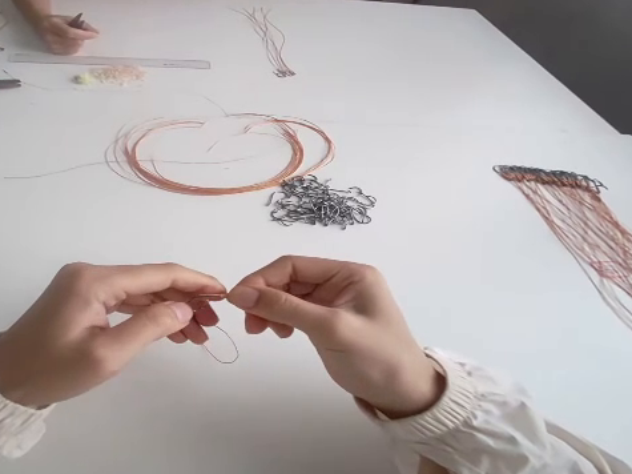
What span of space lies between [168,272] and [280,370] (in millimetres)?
187

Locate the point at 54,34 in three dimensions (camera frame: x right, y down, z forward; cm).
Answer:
(-37.4, -38.7, 50.9)

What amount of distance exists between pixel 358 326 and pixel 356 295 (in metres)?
0.025

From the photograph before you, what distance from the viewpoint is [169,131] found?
50.0cm

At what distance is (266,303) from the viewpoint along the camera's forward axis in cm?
22.9

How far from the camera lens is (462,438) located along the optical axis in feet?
0.803

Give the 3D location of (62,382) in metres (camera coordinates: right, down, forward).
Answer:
(-0.114, 0.087, 0.176)

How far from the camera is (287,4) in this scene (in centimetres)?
85.1

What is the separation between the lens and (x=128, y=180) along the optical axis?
1.432 ft

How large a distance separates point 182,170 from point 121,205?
0.306 ft

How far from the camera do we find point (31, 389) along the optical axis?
175 millimetres

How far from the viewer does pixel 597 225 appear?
60.3cm

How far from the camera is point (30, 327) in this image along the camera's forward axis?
0.593 ft

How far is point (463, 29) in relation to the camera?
2.965 feet

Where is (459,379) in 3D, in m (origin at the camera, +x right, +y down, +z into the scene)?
(0.071, 0.099, 0.255)
